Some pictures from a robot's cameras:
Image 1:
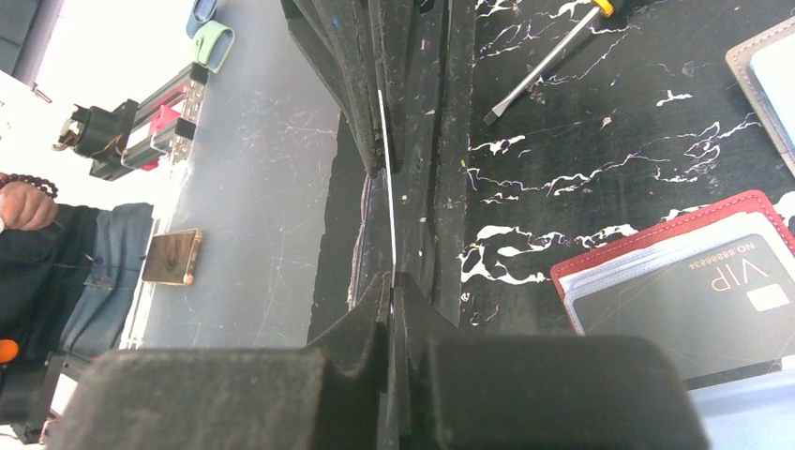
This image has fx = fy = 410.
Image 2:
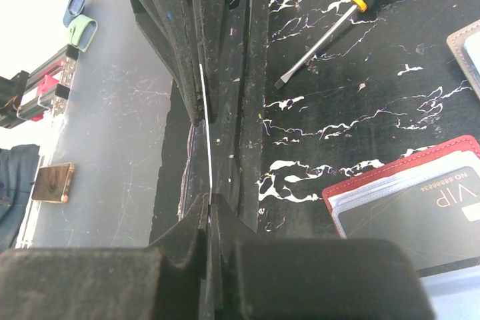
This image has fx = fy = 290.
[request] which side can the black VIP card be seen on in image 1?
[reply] right
